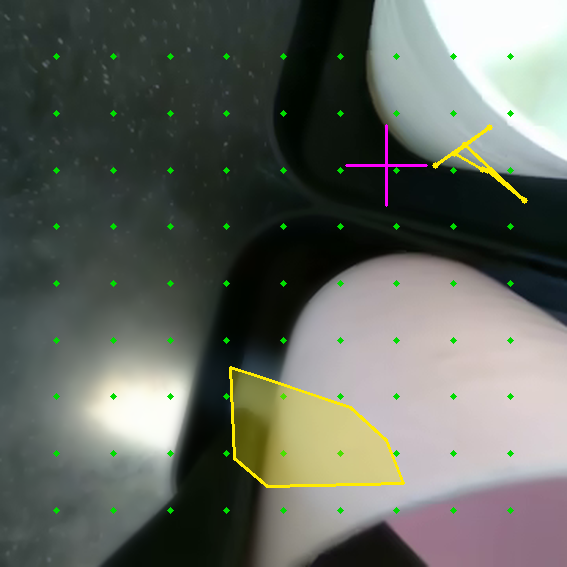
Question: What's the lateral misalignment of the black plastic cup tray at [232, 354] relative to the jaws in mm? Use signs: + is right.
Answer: -7

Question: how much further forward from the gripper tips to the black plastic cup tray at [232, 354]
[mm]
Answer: 56

